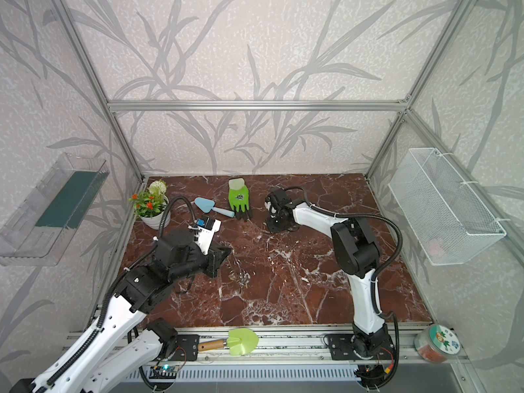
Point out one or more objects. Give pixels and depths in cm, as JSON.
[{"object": "green shovel wooden handle", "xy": [243, 342], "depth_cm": 75.7}, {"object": "green work glove", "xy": [238, 193], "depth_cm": 114.6}, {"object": "right wiring bundle", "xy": [379, 374], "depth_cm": 70.7}]
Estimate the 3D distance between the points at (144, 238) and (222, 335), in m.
0.494
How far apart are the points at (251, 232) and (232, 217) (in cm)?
10.6
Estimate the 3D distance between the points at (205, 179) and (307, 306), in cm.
73.9
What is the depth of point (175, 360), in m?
0.731
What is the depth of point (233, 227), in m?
1.043
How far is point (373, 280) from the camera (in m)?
0.585
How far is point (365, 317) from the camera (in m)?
0.629
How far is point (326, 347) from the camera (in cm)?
76.0
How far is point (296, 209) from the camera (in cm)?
73.5
